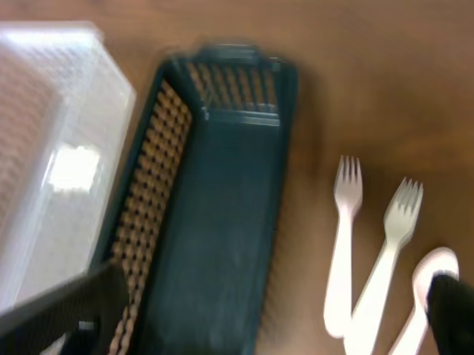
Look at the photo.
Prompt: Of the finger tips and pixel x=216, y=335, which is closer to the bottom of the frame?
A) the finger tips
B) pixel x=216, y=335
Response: B

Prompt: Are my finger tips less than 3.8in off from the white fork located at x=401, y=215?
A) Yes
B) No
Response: B

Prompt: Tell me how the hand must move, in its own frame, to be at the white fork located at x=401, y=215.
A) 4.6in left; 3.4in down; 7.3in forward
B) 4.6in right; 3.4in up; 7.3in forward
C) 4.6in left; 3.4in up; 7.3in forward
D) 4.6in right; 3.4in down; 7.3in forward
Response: D

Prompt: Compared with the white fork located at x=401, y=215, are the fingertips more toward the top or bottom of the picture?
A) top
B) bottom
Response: B

